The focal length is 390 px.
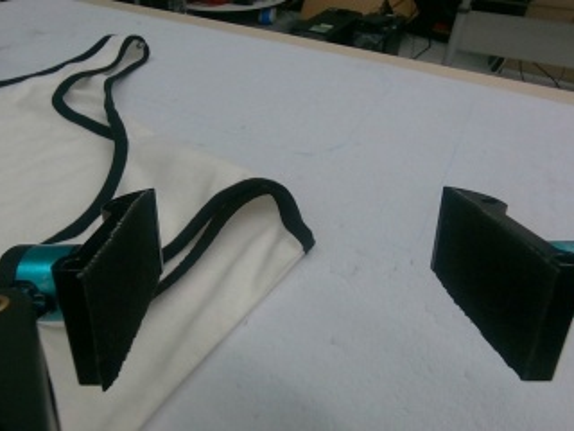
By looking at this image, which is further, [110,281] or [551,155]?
[551,155]

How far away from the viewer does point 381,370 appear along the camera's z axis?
159 millimetres

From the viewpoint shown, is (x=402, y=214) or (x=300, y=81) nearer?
(x=402, y=214)

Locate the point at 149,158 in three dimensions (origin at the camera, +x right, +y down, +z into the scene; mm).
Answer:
(-94, -38, 259)

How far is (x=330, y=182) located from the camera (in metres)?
0.252

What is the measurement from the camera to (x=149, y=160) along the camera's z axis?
25.8cm

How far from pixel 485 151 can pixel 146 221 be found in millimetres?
266

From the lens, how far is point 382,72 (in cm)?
39.3

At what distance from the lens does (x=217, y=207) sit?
7.90 inches

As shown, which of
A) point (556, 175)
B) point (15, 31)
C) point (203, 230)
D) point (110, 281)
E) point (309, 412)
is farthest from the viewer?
point (15, 31)

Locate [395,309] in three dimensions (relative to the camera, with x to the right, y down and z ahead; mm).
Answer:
(49, 43, 182)

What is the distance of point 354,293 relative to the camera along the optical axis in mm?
187

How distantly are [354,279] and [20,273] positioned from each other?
0.491 ft

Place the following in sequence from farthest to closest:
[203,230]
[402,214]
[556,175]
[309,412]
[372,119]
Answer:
[372,119] → [556,175] → [402,214] → [203,230] → [309,412]

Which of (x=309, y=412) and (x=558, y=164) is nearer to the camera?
(x=309, y=412)

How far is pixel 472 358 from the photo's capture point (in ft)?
0.545

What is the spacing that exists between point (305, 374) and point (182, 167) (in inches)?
6.14

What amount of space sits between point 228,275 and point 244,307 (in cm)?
1.9

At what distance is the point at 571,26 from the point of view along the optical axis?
4.718 ft

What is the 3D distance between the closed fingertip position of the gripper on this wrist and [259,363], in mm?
71

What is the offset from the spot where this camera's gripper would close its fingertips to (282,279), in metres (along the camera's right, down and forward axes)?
(-0.003, 0.025, 0.078)

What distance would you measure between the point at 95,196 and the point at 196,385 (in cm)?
13.6

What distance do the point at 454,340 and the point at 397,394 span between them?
3.8 cm

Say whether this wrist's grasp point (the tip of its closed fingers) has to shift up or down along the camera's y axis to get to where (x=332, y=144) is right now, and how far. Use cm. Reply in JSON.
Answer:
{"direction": "up", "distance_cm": 5.8}

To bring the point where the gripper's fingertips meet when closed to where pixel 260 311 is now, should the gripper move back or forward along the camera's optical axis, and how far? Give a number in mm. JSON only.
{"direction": "forward", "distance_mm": 63}

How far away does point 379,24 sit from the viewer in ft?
5.448

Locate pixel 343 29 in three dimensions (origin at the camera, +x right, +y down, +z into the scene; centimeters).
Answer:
(22.8, -75.9, 160.9)
